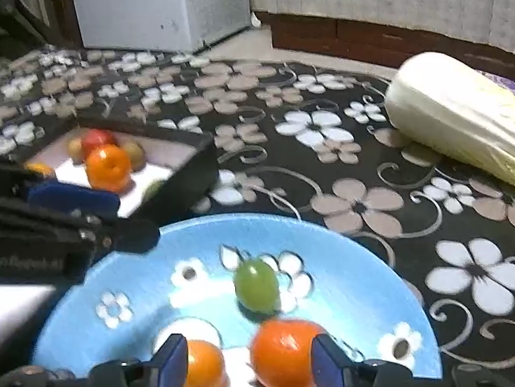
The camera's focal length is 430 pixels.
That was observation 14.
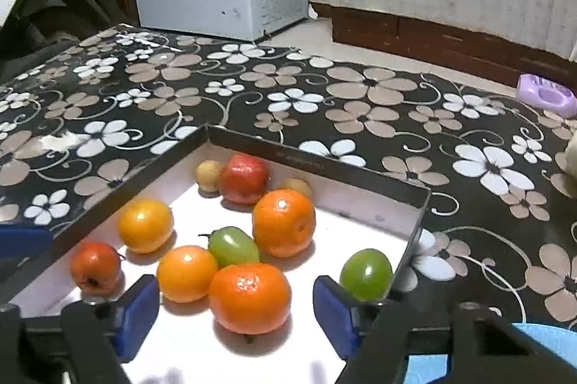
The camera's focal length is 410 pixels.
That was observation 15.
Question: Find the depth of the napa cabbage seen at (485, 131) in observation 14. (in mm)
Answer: Roughly 305mm.

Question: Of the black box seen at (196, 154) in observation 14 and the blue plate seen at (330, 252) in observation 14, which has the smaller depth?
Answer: The blue plate is in front.

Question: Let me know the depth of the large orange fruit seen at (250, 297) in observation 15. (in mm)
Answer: Estimated at 186mm.

